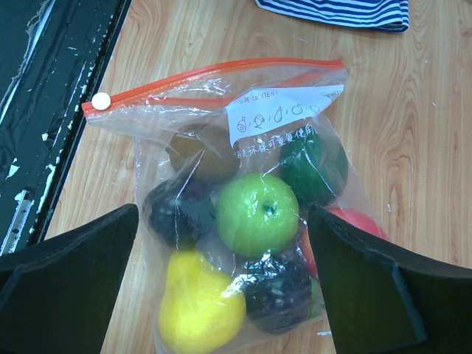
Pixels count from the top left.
(1) The fruit at pixel (256,206) is where the red apple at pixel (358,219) has to end up. Which way does it move, left or right?
Solution: left
(2) Taking the red apple as the fixed target, in which direction, right or left, must the white printed label travel within the frame?
Solution: right
(3) Quick one: the fruit at pixel (256,206) wider than 10 centimeters? Answer yes or no.
Solution: no
